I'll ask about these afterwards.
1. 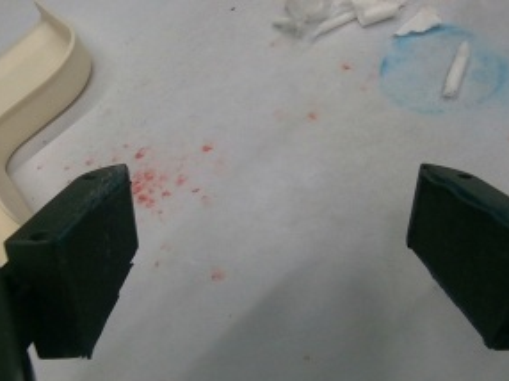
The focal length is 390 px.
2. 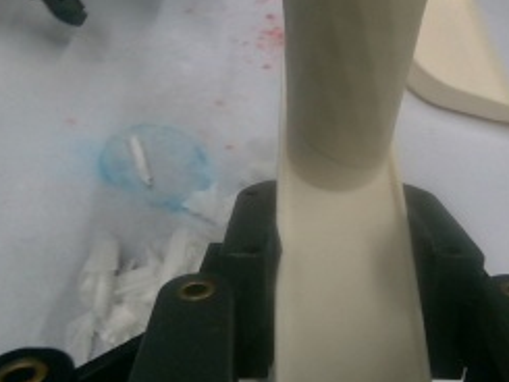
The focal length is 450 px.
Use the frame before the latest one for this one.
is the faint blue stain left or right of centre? right
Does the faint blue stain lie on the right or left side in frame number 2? left
